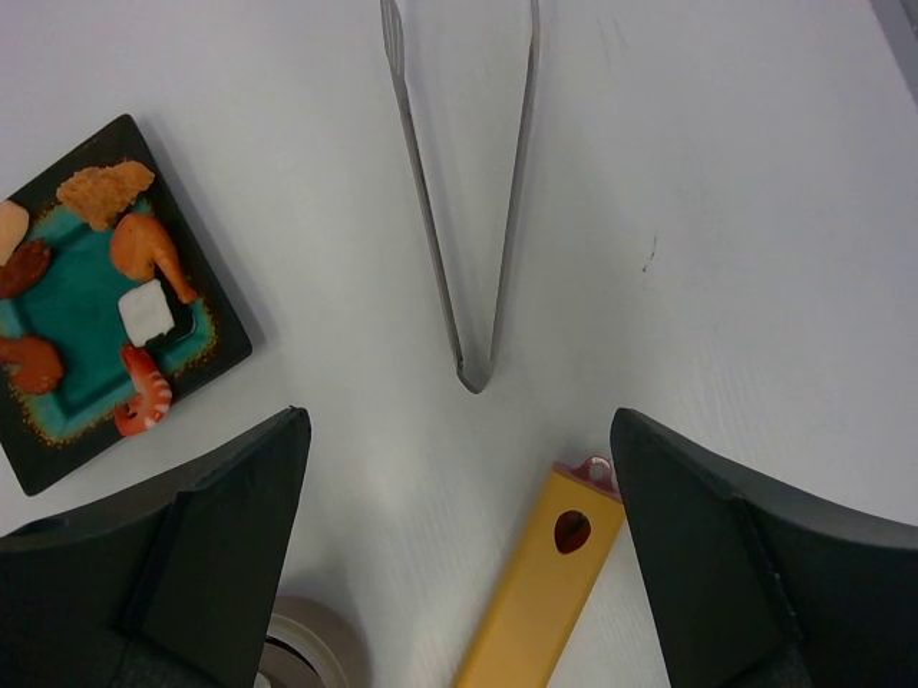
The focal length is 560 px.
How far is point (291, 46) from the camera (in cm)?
40.3
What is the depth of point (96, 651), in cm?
6.7
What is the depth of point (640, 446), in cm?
12.8
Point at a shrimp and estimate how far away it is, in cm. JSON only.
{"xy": [148, 407], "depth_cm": 37.4}
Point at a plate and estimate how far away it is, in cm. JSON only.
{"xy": [55, 430], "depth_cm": 41.2}
